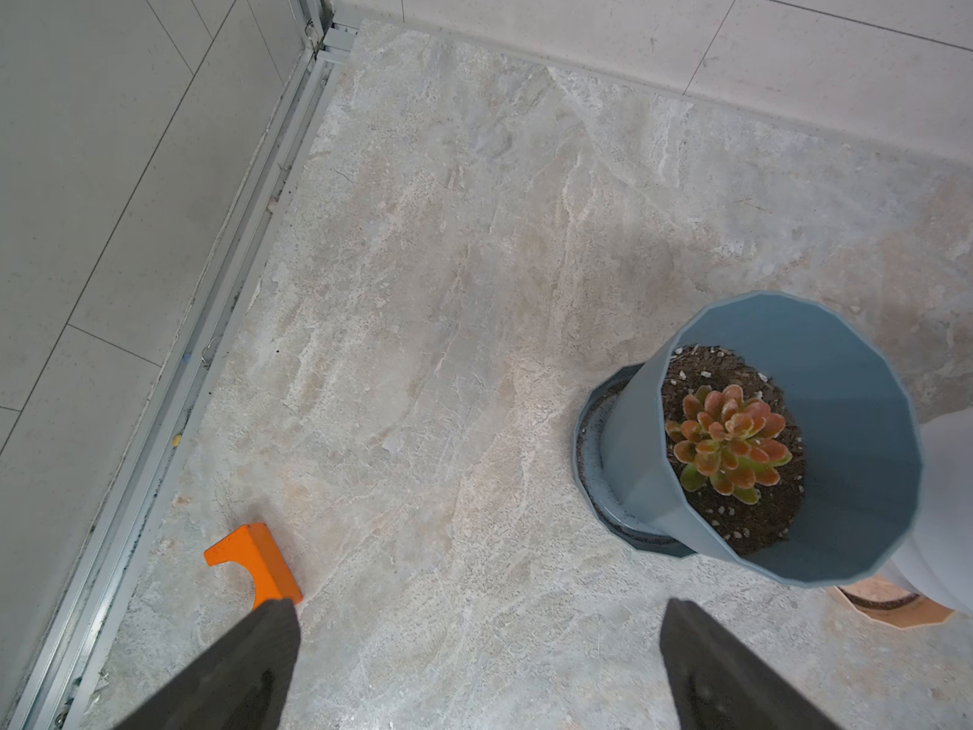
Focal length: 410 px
How much does the wrist need to advance for the fingertips to be even with the blue-grey pot at (x=848, y=401)? (in inches)
5.6
Q: lateral offset of the blue-grey pot at (x=848, y=401) from the end effector's fingertips. (in inches)
right 8.4
Is the fingertip distance to the succulent at (x=726, y=449) shorter than 5.4 inches?
No.
From the tips of the fingers, how far is it to the orange block at (x=248, y=549)? (in inches)
8.9
